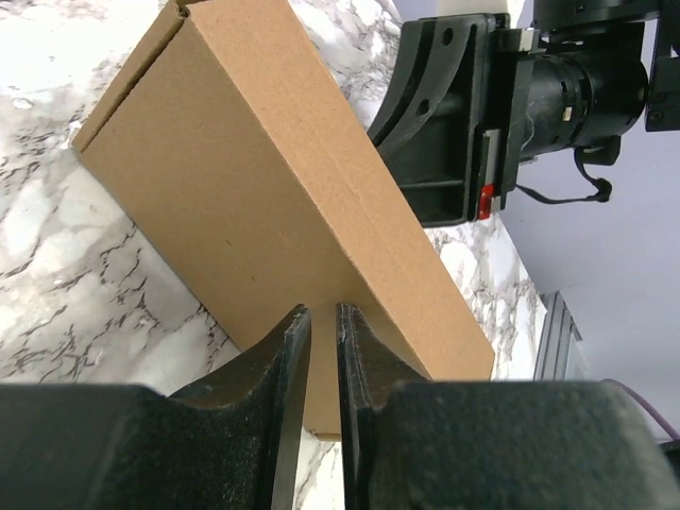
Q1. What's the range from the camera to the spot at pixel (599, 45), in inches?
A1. 9.5

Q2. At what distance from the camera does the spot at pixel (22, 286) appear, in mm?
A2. 148

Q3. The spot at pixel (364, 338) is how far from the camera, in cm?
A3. 10.7

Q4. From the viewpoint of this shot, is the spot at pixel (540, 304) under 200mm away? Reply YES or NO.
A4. NO

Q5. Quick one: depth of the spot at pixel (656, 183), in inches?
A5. 18.7

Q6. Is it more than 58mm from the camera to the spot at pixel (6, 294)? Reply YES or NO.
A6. YES

